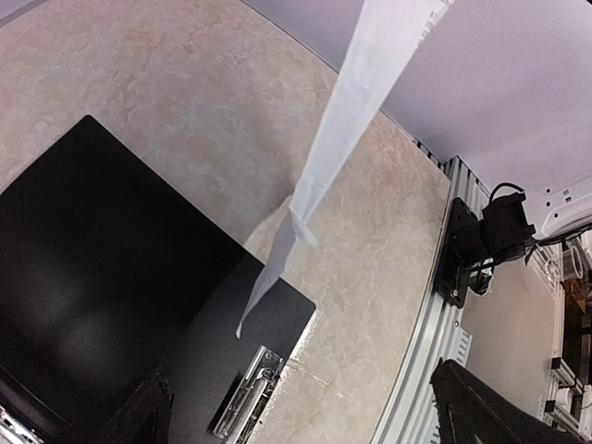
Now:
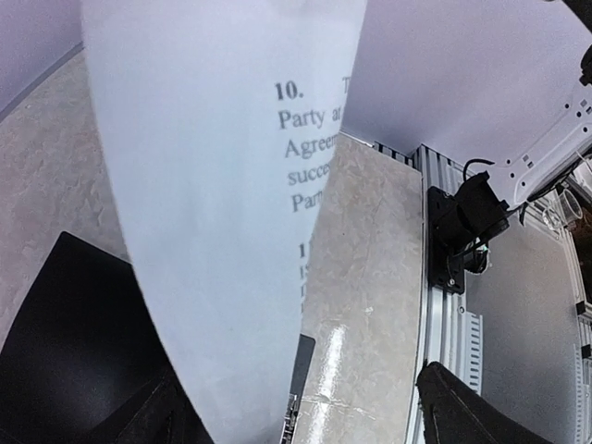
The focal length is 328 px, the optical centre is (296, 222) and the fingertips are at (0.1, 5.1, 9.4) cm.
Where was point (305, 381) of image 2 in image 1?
[295, 346]
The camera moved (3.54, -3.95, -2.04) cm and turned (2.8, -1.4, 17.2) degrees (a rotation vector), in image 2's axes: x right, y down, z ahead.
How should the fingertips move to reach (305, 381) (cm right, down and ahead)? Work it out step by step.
Match in image 1: (295, 346)
Lens distortion: significant, but it mostly cancels in the depth
Corrected for the turn = (295, 346) rotated by (-2.8, 1.4, -17.2) degrees = (343, 358)
Shift in x = 343 - 305 = 38 px
Pixels from centre = 343 - 296 = 47 px
Depth = (focal length * move right - pixels from centre * move ahead) / shift = (328 * 3.54 - 47 * (-2.04)) / 38 = (1161.12 - (-95.88)) / 38 = 1257 / 38 = 33.1 cm
Right of the camera: about 1.0 cm
Down from the camera: about 17.4 cm
Offset = (right, down, depth) - fingertips = (1.0, 17.4, 33.1) - (0.1, 5.1, 9.4) = (0.9, 12.3, 23.7) cm
Between the fingers? no
